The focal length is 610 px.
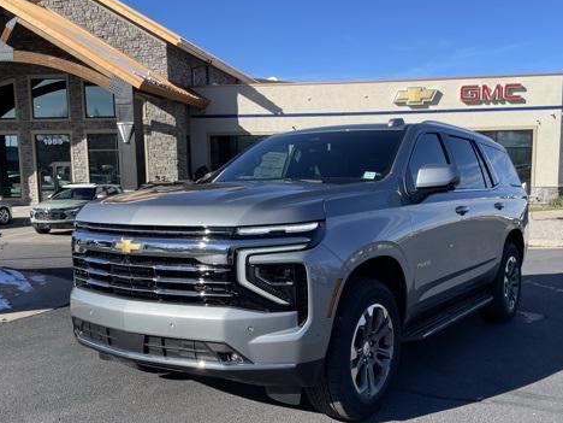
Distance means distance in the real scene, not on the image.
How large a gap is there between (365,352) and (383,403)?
519mm

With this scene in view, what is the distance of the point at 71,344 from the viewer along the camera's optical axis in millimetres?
5847

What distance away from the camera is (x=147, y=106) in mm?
26711

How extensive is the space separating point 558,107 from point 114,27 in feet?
65.7

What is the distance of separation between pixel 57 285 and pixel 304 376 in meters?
6.54

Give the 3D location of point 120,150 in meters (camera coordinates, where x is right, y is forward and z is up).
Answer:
(-5.93, 23.21, 2.26)

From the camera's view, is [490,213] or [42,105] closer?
[490,213]

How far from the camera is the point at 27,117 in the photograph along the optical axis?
29.0 m

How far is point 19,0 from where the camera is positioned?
81.5ft

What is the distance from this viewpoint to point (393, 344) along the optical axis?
408cm

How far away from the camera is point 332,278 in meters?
3.46

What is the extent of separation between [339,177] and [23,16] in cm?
2186

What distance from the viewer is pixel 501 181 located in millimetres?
6456

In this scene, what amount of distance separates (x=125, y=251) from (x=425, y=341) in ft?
10.6

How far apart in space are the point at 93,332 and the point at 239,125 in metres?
25.3

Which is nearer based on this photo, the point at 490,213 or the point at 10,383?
the point at 10,383

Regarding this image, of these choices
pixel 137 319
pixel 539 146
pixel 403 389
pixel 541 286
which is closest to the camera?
pixel 137 319

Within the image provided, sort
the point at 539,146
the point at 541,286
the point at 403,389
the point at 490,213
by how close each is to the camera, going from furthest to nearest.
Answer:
the point at 539,146 > the point at 541,286 > the point at 490,213 > the point at 403,389

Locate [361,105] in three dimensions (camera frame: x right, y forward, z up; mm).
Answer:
(3653, 27856, 4814)

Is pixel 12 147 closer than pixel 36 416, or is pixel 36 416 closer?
pixel 36 416

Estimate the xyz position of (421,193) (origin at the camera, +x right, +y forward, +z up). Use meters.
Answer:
(1.04, 4.48, 0.13)

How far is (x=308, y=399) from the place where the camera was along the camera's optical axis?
404cm

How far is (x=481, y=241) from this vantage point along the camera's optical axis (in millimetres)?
5590
